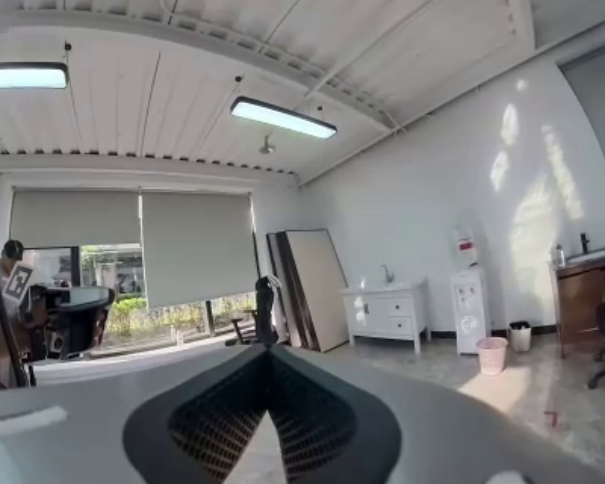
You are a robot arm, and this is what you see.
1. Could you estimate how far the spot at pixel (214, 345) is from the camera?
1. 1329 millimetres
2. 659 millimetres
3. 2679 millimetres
3
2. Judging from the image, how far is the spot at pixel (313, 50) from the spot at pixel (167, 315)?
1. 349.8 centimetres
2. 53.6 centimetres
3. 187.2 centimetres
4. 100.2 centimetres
1
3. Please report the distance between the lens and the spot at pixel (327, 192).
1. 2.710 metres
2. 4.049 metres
2
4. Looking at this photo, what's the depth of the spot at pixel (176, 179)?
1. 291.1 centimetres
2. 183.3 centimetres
1
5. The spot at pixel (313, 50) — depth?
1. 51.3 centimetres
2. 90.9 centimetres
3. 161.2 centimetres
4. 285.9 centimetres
3
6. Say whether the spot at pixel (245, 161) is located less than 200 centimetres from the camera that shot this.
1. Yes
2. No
2
